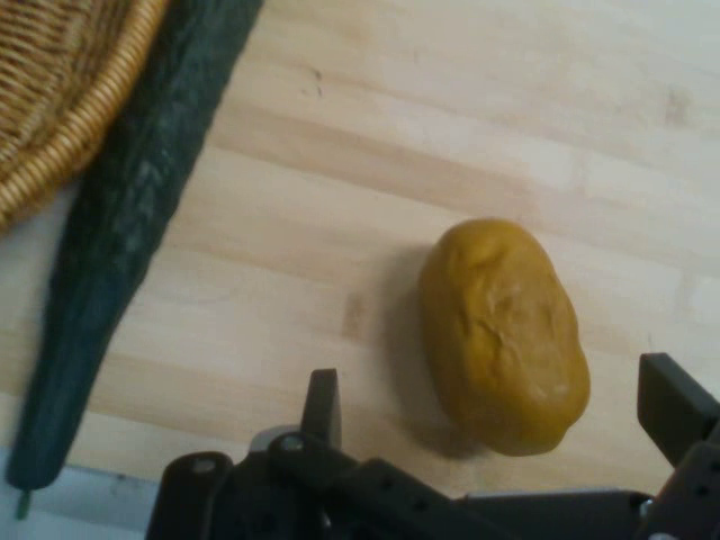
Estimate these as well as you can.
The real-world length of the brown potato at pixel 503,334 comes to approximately 3.5 inches.
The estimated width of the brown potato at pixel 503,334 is 2.3 inches.
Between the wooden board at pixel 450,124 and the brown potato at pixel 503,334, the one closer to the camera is the brown potato.
